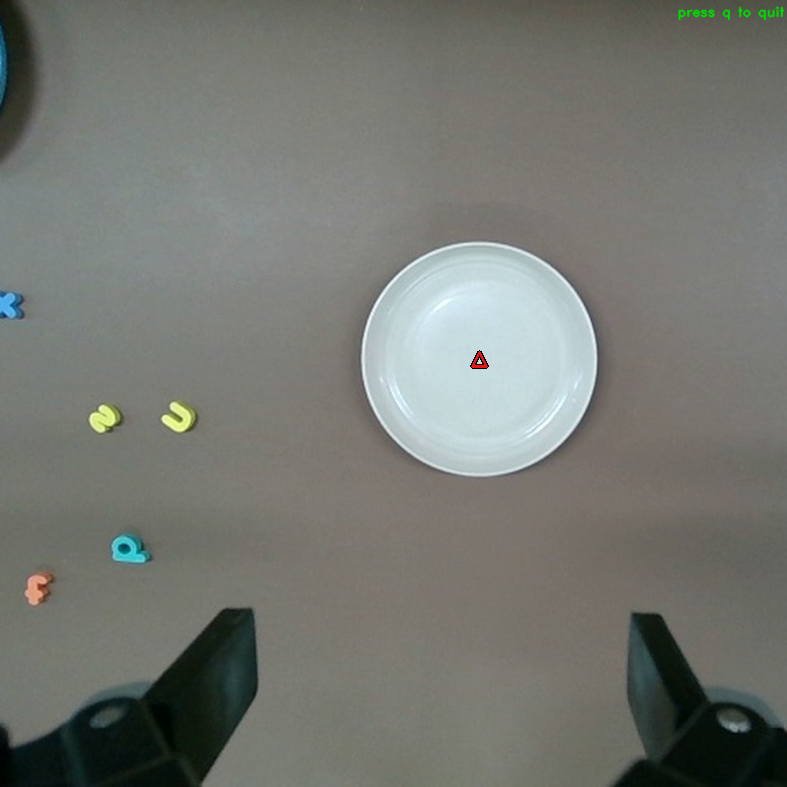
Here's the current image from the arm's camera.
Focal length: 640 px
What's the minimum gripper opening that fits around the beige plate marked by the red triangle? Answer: around 20.0 cm
